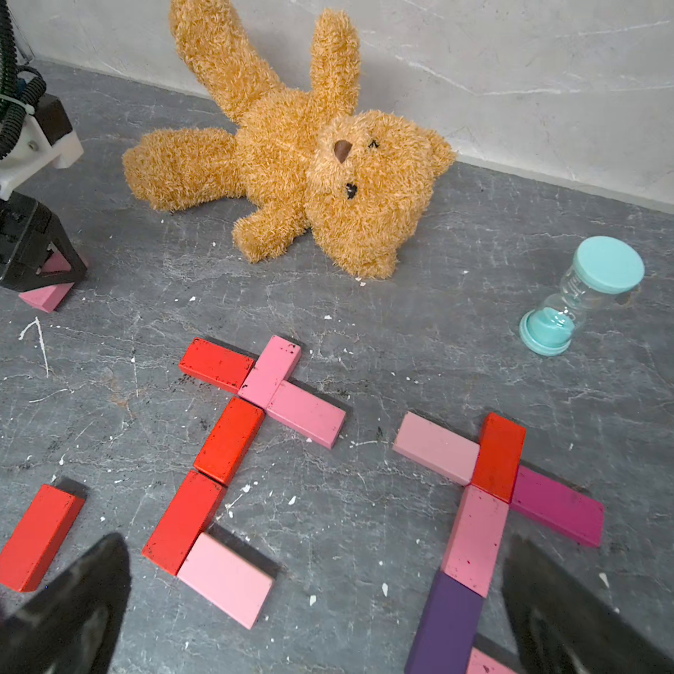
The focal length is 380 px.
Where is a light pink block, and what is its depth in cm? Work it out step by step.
Location: (219, 574)
Endpoints: (188, 555), (262, 605)
Size in the image = sqrt((262 - 188)^2 + (605 - 555)^2) = 89 px
Physical size: about 6.0 cm
Distance from the camera = focal length * physical size / size in the image = 380 * 6.0 / 89 = 25.6 cm
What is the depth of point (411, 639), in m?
0.248
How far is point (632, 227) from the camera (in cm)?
41.1
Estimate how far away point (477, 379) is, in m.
0.332
